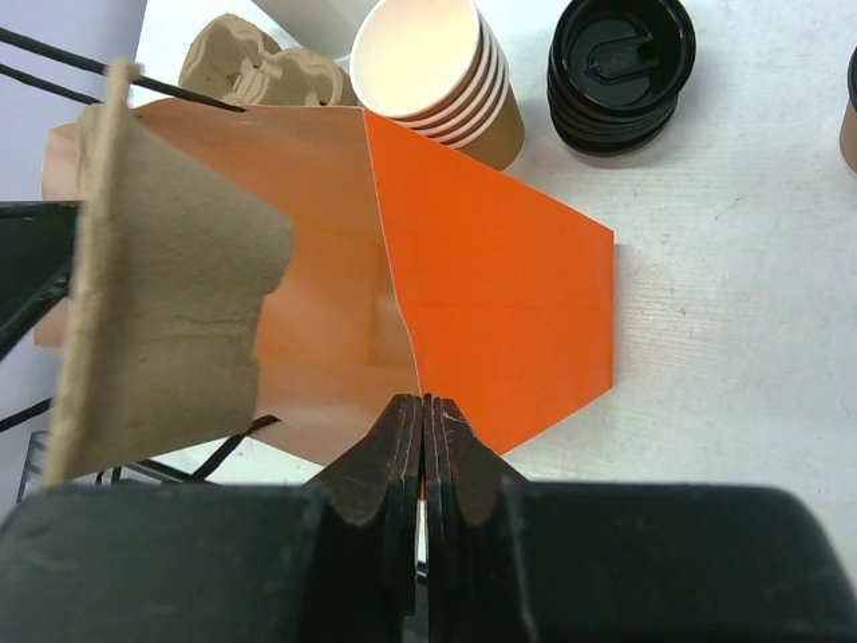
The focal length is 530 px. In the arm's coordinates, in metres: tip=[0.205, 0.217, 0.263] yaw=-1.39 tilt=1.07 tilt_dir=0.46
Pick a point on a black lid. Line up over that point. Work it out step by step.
Black lid: at (623, 54)
Spot straight below the gripper: (462, 387)
Offset right in the image: about 0.042 m
Offset up in the image: about 0.221 m
Image right, in the arm's axes = (cos(yaw), sin(yaw)) = (cos(-1.39), sin(-1.39)) = (0.180, -0.984)
Image up, in the arm's axes = (-sin(yaw), cos(yaw)) = (0.984, 0.180)
Move = offset right * image right + offset up * image up = 0.042 * (0.180, -0.984) + 0.221 * (0.984, 0.180) = (0.225, -0.002) m
Goal = tip + move = (0.205, 0.217) + (0.225, -0.002) = (0.430, 0.215) m
Distance to move = sqrt(0.225^2 + (-0.002)^2) = 0.225 m
Lined up before moving (within 0.02 m)? 0.225 >= 0.02, so no
